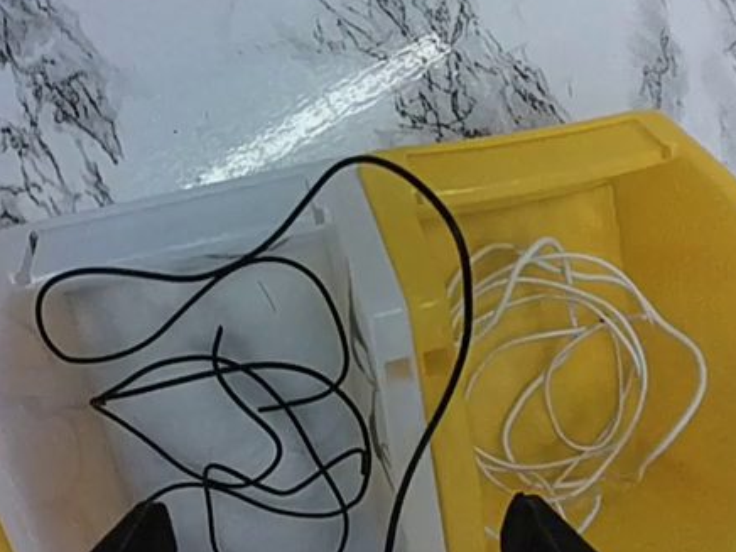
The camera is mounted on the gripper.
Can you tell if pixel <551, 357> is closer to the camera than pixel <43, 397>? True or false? False
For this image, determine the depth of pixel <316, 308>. 0.210 meters
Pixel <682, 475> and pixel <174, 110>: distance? 0.234 meters
